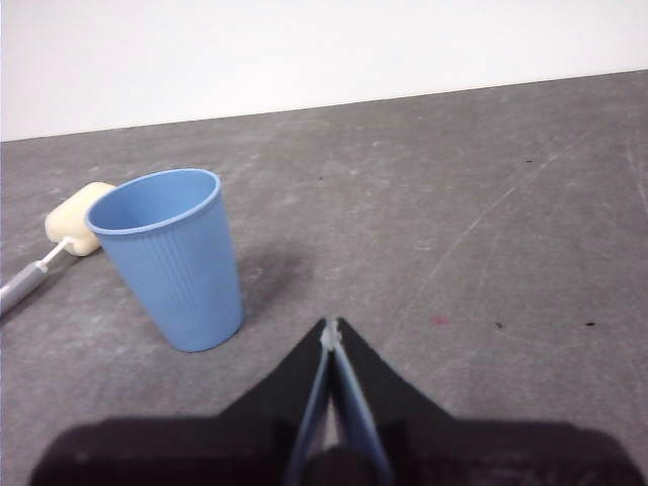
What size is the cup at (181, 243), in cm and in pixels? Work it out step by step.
Real size ≈ 12.3 cm
Edges: (137, 178), (238, 327)
Size in pixels = √((238 − 137)² + (327 − 178)²) = 180 px
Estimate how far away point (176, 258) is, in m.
0.265
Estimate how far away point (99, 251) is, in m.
0.461
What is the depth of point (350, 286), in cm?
34.8
